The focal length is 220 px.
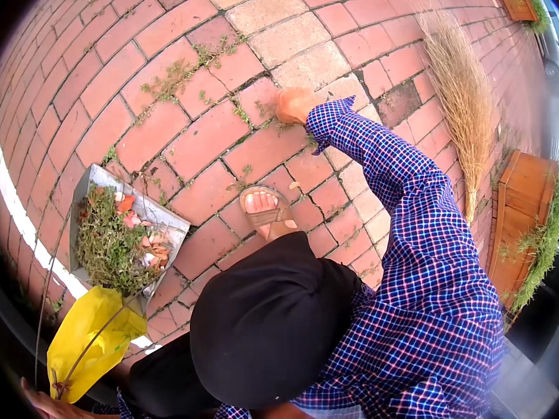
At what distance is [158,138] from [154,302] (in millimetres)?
535

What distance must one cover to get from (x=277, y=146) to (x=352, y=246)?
0.424 metres

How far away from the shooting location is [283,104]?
389mm

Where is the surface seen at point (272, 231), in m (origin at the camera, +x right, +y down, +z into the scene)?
(-0.017, 0.053, 0.524)

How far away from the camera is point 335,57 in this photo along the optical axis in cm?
46.4

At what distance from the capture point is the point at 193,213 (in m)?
0.529

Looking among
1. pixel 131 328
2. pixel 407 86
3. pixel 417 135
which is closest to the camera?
pixel 131 328

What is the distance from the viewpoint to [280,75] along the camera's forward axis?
457mm

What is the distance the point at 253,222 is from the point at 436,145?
0.739 m

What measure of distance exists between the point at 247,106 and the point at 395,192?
37.7 cm

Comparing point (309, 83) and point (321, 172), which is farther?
point (321, 172)

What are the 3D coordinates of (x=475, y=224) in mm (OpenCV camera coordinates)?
(1238, 107, 935)

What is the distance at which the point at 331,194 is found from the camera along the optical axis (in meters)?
0.603

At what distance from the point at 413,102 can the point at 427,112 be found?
0.277ft

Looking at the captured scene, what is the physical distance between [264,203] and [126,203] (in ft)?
1.210

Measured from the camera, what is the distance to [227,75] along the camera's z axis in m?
0.423

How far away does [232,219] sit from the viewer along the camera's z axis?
0.558m

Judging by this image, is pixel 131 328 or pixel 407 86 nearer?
pixel 131 328

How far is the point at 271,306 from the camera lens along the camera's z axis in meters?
0.157

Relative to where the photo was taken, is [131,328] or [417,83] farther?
[417,83]

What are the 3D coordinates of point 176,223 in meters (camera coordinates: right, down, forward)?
(-0.265, 0.036, 0.507)

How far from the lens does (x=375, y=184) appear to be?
1.043 ft

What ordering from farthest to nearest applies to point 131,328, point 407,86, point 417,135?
point 417,135 > point 407,86 > point 131,328
